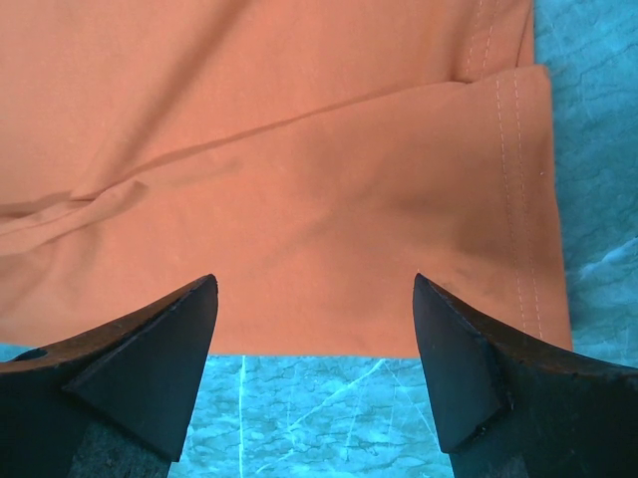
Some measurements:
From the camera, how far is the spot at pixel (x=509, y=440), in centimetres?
6.9 centimetres

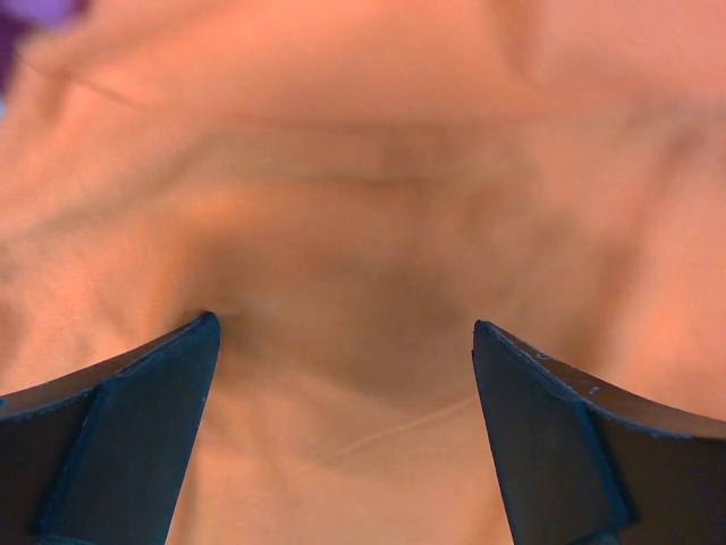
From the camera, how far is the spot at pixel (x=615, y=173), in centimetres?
14.2 centimetres

